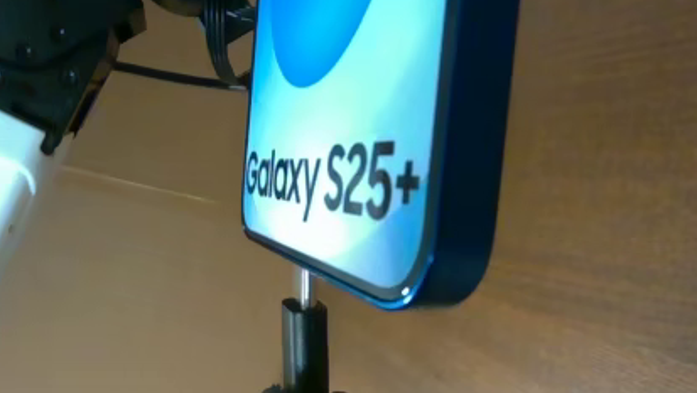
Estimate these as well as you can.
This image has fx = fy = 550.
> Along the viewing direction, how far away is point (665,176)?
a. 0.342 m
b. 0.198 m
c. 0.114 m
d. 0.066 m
a.
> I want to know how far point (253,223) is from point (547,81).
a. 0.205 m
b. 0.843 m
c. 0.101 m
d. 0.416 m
d.
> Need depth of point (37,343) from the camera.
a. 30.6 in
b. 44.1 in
a.
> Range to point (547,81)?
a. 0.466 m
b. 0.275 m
a.
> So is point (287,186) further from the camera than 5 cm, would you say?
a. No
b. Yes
b.
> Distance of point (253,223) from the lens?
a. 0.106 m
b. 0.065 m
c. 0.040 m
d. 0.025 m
a.
